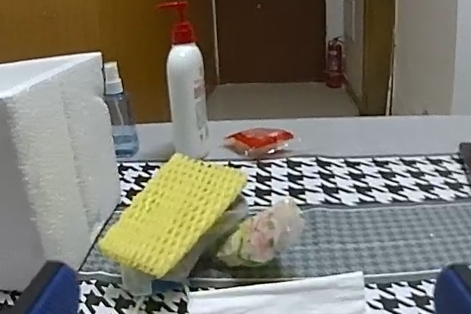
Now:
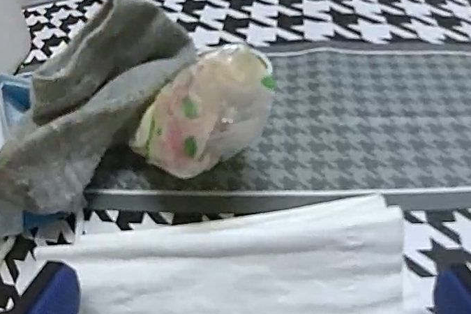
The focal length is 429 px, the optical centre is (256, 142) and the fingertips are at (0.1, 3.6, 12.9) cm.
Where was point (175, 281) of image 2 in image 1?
[264, 304]
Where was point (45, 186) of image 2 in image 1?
[175, 269]
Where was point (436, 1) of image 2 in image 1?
[389, 176]
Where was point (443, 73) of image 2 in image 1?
[389, 219]
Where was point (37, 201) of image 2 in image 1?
[174, 276]
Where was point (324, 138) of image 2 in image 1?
[322, 254]
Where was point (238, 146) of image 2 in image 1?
[281, 254]
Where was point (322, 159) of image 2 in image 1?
[322, 264]
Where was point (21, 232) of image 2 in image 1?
[150, 296]
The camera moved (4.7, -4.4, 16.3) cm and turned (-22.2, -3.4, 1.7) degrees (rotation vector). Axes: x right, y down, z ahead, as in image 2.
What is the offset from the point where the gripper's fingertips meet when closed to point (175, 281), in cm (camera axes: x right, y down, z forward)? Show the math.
Same point in image 1: (264, 304)
Lens distortion: small
Without the rotation = (264, 304) rotated by (22.2, 3.4, -1.7) degrees = (291, 130)
Shift in y = 130 - 281 = -151 px
Pixels from centre = 130 - 142 = -12 px
Depth = (focal length * move down - pixels from centre * move ahead) / shift = (429 * (-4.4) - (-12) * 16.3) / (-151) = (-1887.6 - (-195.6)) / (-151) = -1692 / (-151) = 11.2 cm
Right of the camera ≈ -2.2 cm
Down from the camera ≈ 3.8 cm
From the fingertips = (right, down, depth) - fingertips = (-2.2, 3.8, 11.2) - (0.1, 3.6, 12.9) = (-2.3, 0.2, -1.7) cm
Between the fingers? maybe
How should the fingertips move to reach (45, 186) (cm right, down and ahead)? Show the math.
Same point in image 1: (175, 269)
Lens distortion: too large to triangulate
Depth ≈ 15.0 cm
Right of the camera ≈ -8.1 cm
Down from the camera ≈ 1.7 cm
From the fingertips = (right, down, depth) - fingertips = (-8.1, 1.7, 15.0) - (0.1, 3.6, 12.9) = (-8.2, -1.9, 2.1) cm
Between the fingers? no
